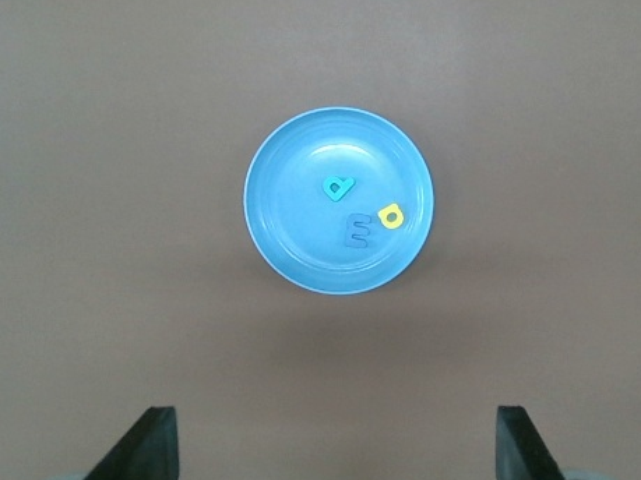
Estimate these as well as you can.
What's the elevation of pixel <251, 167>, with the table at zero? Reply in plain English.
Measured up from the table, pixel <251, 167> is at 2.8 centimetres.
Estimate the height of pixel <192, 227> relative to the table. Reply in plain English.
Measured up from the table, pixel <192, 227> is at 0.0 centimetres.
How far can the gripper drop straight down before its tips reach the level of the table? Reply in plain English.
The tool tip's height over the table is 43.2 centimetres.
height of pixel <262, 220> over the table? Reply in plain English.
Measured up from the table, pixel <262, 220> is at 1.7 centimetres.
